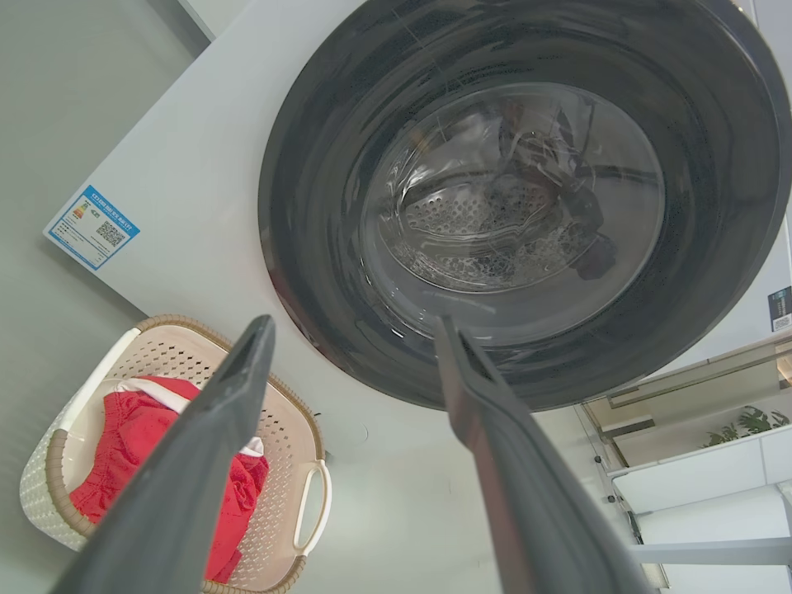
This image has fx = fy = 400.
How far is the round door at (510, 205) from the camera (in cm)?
34.0
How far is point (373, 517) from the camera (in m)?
0.80
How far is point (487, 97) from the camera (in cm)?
33.0
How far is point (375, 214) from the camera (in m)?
0.41
